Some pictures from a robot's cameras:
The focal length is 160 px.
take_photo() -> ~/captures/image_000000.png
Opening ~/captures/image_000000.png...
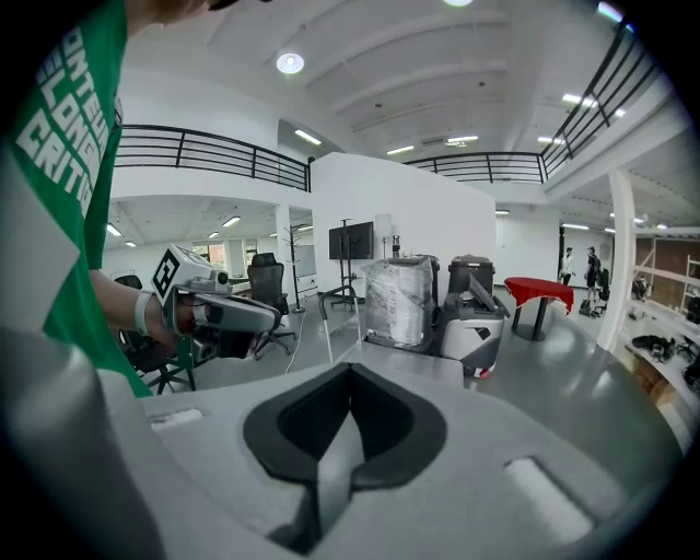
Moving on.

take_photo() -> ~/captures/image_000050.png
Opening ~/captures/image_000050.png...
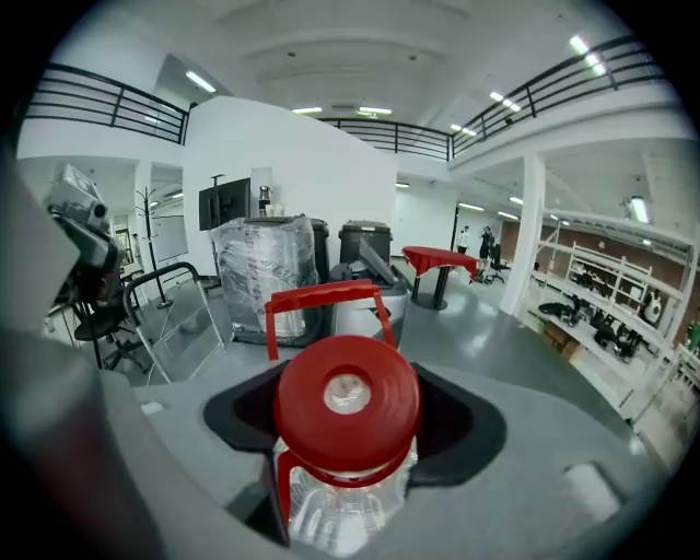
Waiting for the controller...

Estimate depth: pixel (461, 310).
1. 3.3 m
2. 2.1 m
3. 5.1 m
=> 2
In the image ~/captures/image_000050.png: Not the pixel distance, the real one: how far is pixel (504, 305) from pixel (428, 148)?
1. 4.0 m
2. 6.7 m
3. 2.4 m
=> 1
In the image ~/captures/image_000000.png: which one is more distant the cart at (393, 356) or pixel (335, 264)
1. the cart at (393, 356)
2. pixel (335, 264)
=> 2
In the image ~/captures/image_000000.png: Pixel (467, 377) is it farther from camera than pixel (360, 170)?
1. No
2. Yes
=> 1
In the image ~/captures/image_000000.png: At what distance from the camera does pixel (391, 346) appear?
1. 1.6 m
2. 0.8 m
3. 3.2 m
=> 1
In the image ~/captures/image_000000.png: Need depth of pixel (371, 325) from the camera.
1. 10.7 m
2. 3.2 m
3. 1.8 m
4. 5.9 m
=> 3
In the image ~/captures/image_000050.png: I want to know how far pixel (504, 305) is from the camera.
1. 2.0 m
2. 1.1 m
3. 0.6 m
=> 1
